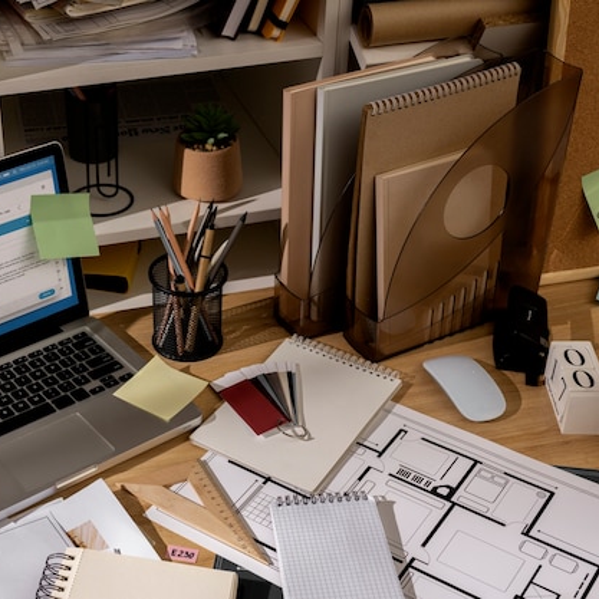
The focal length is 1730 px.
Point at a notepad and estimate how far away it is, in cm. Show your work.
Position in the image: (322, 411)
Opposite edges: (233, 460), (388, 368)
Size in the image = sqrt((388 - 233)^2 + (460 - 368)^2) = 180 px
Real size: about 18.3 cm
Distance from the camera = focal length * real size / size in the image = 1730 * 18.3 / 180 = 175.9 cm
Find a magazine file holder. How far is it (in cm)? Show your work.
Position in the image: (490, 253)
Opposite edges: (378, 359), (579, 69)
Size in the image = sqrt((579 - 378)^2 + (359 - 69)^2) = 353 px
Real size: about 37.6 cm
Distance from the camera = focal length * real size / size in the image = 1730 * 37.6 / 353 = 184.3 cm
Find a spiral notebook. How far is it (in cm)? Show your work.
Position in the image: (414, 145)
Opposite edges: (348, 295), (500, 65)
Size in the image = sqrt((500 - 348)^2 + (295 - 65)^2) = 276 px
Real size: about 28.4 cm
Distance from the camera = focal length * real size / size in the image = 1730 * 28.4 / 276 = 178.0 cm
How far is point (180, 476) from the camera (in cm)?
169.3
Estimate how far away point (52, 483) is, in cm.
167.1
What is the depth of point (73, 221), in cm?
179.1
